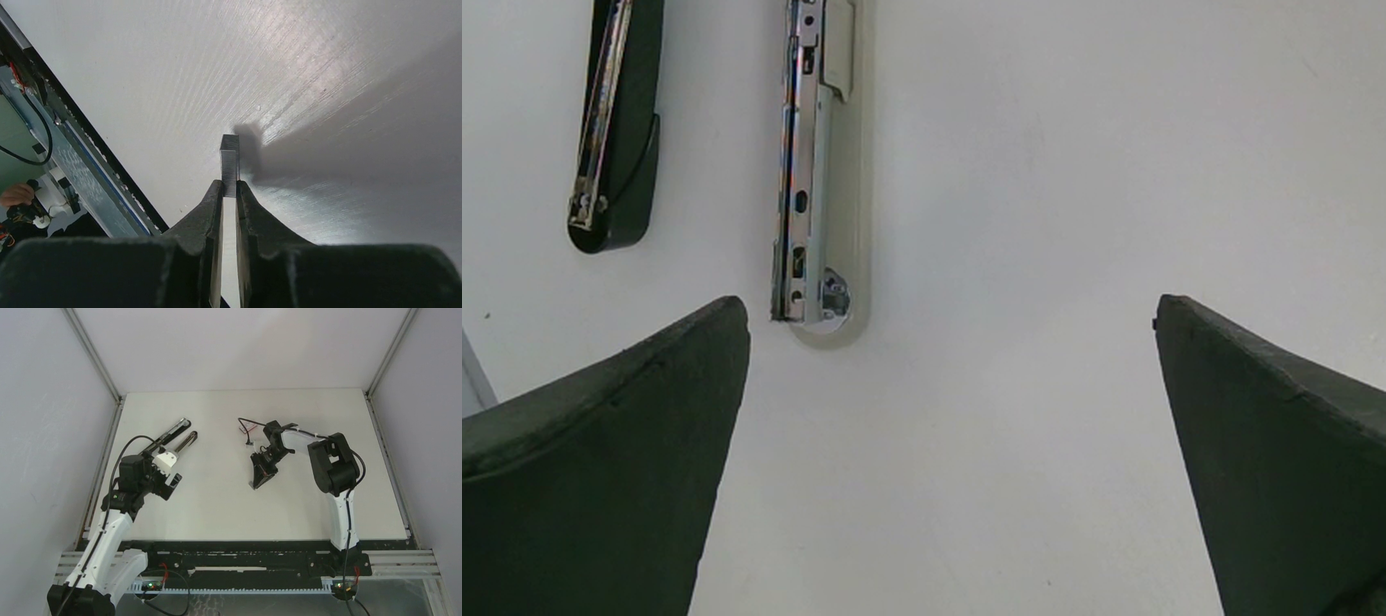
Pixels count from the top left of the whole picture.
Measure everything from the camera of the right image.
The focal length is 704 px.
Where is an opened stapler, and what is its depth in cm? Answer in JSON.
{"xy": [811, 145], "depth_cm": 27.2}
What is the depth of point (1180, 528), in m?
0.255
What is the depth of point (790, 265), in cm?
27.1
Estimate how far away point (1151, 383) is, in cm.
25.9
